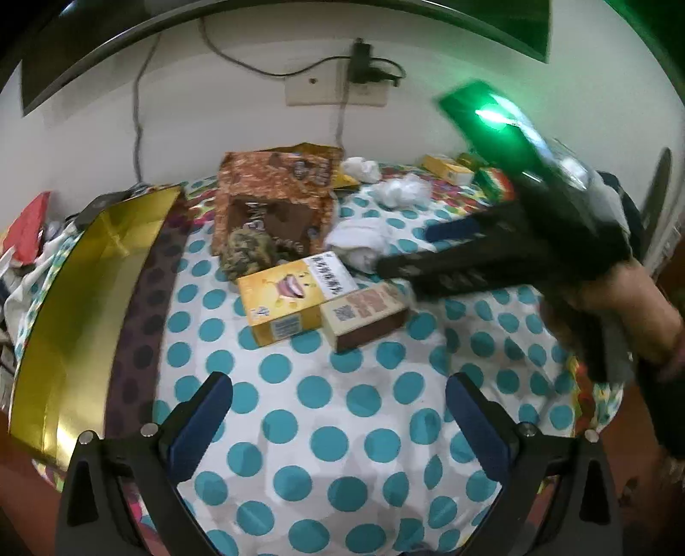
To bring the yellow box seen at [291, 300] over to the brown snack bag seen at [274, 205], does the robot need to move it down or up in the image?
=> Up.
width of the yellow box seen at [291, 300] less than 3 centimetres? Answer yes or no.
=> No.
